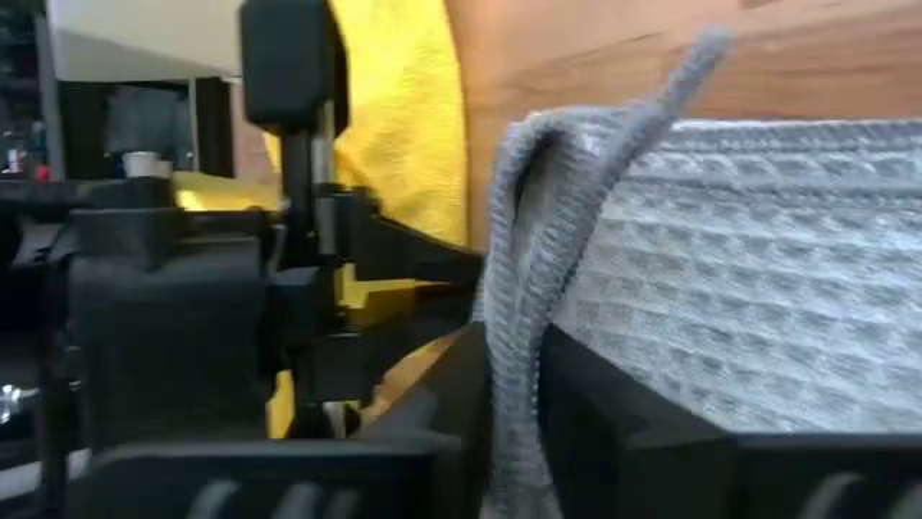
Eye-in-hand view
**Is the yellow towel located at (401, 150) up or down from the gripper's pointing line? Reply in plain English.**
In the gripper's own frame, the vertical direction toward the yellow towel located at (401, 150) is up.

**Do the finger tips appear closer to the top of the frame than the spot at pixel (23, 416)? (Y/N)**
Y.

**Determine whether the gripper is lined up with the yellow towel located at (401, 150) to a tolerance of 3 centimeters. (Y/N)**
N

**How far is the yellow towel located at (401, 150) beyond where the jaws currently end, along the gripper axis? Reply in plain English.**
Along where the gripper points, the separation between its tips and the yellow towel located at (401, 150) is 12.0 centimeters.

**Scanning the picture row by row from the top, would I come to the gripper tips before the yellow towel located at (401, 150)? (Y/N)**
N.

